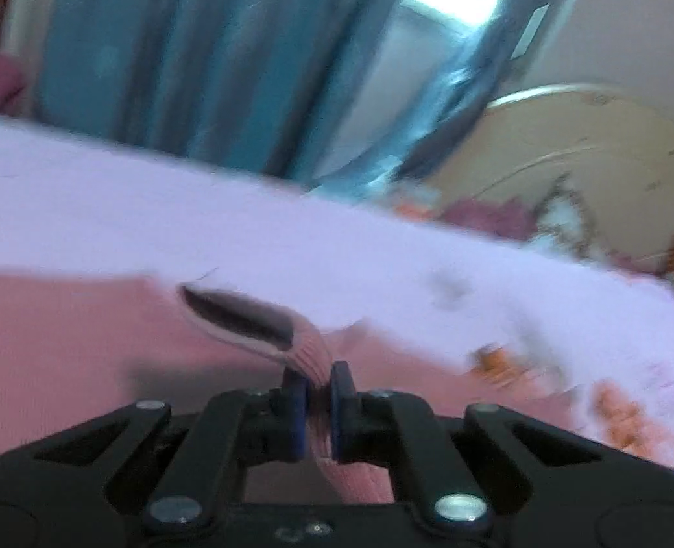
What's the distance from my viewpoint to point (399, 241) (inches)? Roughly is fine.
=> Close to 18 in.
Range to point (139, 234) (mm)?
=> 314 mm or so.
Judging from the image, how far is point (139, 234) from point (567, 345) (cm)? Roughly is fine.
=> roughly 39 cm
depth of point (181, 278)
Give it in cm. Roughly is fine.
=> Point (181, 278) sits about 30 cm away.
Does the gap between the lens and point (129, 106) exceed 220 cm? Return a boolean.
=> false
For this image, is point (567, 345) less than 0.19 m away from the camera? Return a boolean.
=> false
